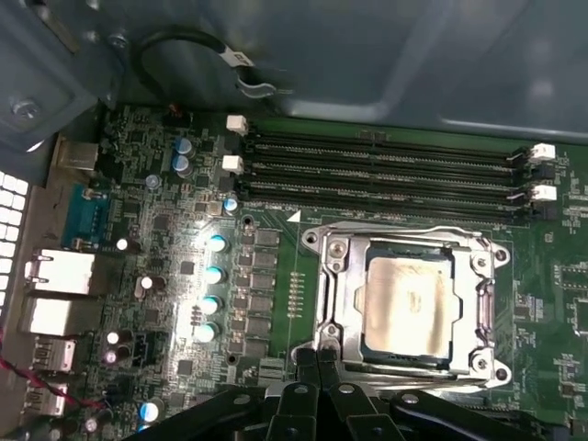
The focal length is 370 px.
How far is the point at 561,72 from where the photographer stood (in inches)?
5.45

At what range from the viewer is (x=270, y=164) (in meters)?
0.185

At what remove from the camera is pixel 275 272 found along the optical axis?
6.92 inches

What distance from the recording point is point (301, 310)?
0.173m

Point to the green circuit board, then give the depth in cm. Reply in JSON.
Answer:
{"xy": [166, 231], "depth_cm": 17.9}

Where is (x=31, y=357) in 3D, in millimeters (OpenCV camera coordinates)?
(-110, 56, 153)

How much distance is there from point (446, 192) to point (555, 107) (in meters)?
0.059

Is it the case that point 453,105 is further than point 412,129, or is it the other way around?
point 412,129

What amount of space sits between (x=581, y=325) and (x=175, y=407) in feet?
0.644

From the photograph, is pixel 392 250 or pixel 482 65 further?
pixel 392 250

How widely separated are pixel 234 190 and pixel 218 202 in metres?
0.018

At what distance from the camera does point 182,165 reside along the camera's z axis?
0.580 feet

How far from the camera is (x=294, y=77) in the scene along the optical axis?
0.540ft

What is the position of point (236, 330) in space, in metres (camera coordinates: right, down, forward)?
(-0.026, 0.050, 0.171)

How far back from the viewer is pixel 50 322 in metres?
0.145

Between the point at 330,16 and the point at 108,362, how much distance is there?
16.5 cm

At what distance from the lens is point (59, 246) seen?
0.162m

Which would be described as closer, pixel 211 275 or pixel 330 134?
pixel 211 275
